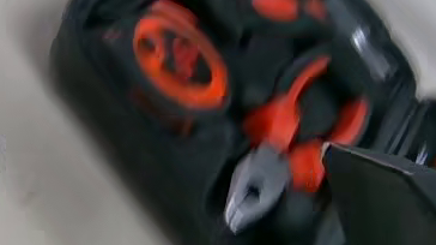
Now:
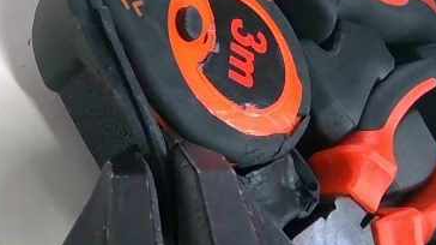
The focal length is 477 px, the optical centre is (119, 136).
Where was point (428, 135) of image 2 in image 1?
[331, 107]
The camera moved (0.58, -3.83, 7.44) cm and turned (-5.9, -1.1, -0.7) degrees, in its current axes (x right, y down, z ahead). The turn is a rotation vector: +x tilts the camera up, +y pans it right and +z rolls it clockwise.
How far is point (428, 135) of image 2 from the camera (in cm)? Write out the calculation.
Same point in image 1: (331, 107)
Lens distortion: too large to triangulate
Depth by eye ~ 16.6 cm
